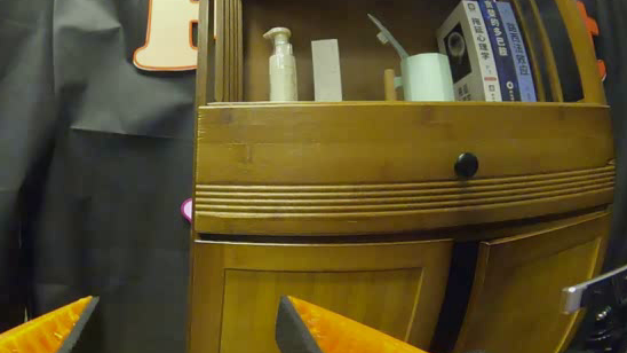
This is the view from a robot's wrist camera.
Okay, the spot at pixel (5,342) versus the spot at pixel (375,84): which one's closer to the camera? the spot at pixel (5,342)
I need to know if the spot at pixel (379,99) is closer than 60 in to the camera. yes
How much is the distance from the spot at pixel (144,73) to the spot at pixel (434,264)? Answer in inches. 27.4 in
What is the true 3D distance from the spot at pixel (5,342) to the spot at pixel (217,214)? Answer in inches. 9.9 in
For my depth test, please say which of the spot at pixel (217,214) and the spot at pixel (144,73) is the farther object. the spot at pixel (144,73)
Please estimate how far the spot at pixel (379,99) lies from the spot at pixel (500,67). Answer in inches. 10.1 in
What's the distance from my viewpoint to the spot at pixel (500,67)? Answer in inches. 22.0 in
